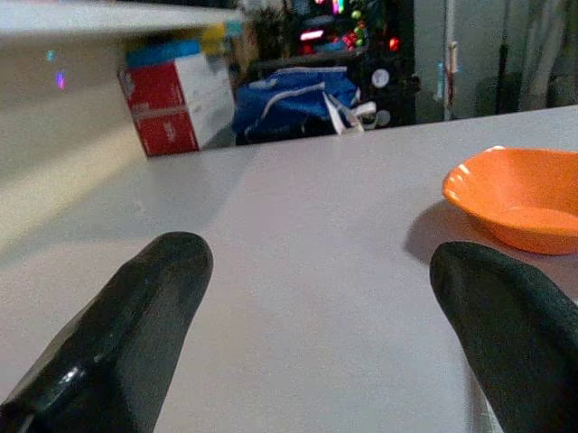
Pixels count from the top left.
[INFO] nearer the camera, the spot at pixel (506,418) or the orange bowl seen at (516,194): the spot at pixel (506,418)
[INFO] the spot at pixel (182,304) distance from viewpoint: 8.5 cm
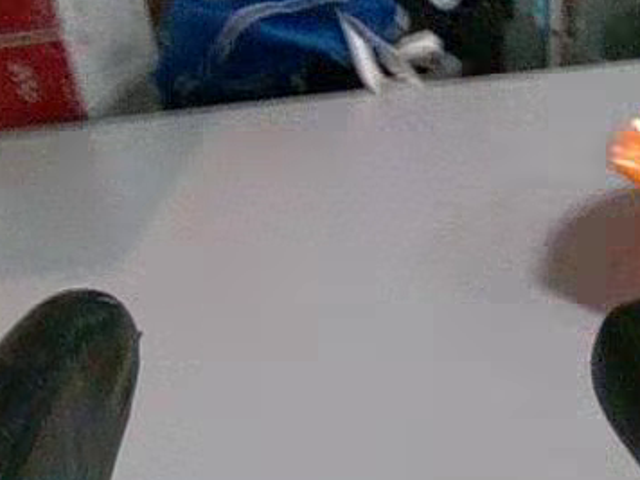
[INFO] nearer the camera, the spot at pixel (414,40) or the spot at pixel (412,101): the spot at pixel (412,101)
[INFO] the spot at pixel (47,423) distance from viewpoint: 6.9 cm
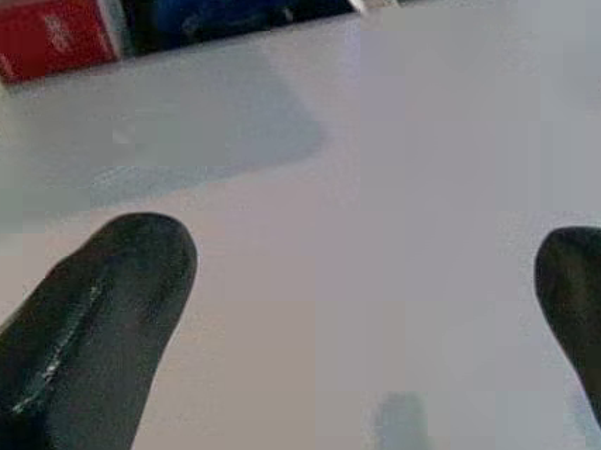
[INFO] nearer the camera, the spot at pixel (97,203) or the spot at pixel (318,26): the spot at pixel (97,203)
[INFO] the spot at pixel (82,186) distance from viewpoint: 44.6 cm
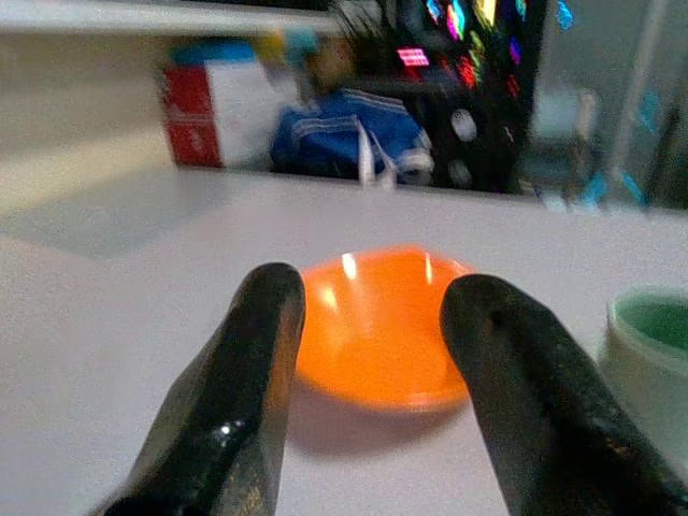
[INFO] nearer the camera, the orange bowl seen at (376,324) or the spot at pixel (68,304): the orange bowl seen at (376,324)
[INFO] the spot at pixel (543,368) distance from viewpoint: 6.4 cm
